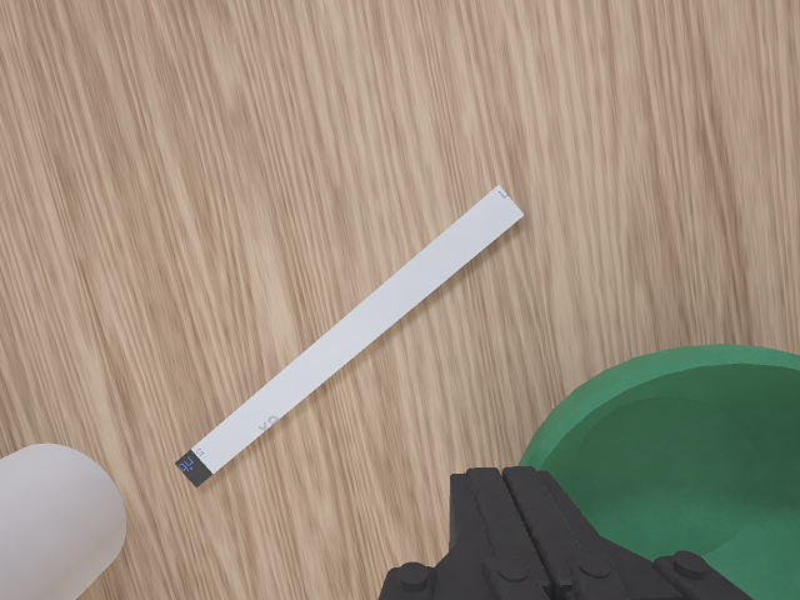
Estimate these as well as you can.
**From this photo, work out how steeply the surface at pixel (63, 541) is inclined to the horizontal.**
89°

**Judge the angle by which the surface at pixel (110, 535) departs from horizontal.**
89°

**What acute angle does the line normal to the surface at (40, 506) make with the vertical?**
89°

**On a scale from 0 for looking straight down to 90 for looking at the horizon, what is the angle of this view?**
12°

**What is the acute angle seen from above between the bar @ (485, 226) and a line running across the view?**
41°

